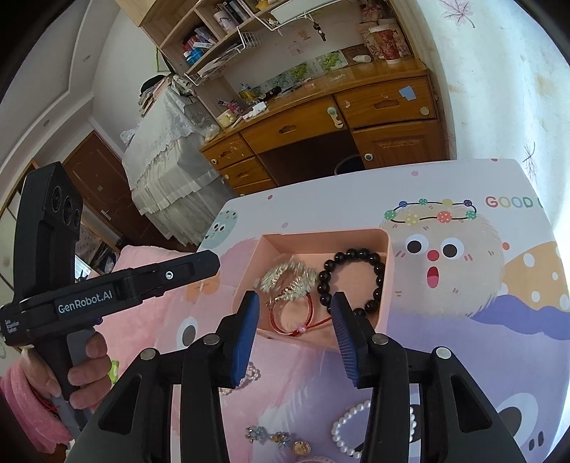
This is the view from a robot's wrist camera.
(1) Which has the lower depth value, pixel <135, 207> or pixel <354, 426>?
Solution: Pixel <354, 426>, I think.
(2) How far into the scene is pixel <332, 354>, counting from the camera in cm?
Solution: Pixel <332, 354> sits about 21.0 cm away.
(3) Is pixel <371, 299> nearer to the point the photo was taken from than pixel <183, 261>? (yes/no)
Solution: no
